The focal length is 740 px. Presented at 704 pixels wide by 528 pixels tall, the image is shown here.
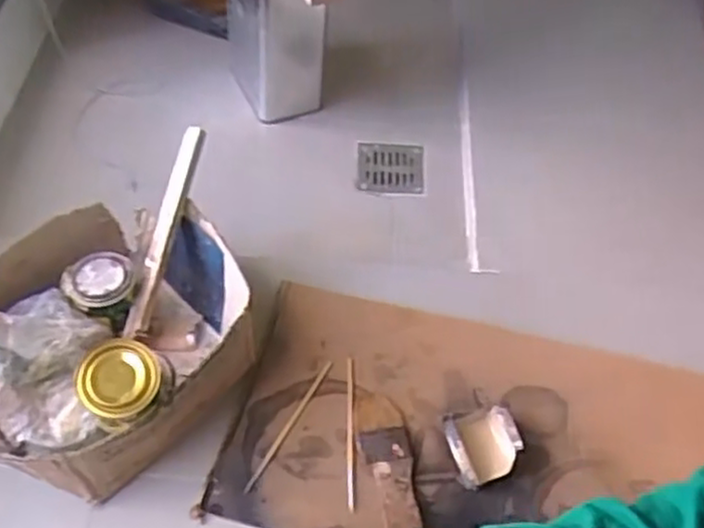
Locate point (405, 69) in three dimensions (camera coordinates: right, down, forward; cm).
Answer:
(10.0, -36.3, 139.1)

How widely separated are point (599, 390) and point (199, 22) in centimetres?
87.5

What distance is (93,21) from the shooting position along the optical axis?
119.1 cm

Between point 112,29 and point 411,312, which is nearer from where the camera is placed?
point 411,312

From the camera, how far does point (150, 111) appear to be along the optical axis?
1.134 meters

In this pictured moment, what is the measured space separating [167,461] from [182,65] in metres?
0.692

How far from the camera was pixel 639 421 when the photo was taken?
84.5 centimetres

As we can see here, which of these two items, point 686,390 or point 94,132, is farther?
point 94,132

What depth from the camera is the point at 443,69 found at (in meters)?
1.458

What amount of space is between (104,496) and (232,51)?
0.756 metres

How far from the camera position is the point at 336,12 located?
3.854 ft

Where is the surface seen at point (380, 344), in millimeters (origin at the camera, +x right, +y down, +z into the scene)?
(34, 96, 886)

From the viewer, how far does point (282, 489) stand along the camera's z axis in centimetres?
77.2

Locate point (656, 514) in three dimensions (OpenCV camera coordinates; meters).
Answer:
(0.144, 0.119, 0.352)

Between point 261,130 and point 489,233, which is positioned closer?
point 489,233

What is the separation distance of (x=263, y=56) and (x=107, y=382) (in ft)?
2.053

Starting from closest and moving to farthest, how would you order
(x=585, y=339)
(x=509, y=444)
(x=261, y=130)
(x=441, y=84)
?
1. (x=509, y=444)
2. (x=585, y=339)
3. (x=261, y=130)
4. (x=441, y=84)

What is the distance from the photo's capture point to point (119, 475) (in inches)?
29.92

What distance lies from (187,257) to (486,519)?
0.452 metres

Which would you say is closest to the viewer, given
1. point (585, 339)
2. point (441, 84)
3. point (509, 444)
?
point (509, 444)

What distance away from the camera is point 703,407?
854 millimetres

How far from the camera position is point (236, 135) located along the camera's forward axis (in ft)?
3.772

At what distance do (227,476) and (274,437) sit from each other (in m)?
0.064
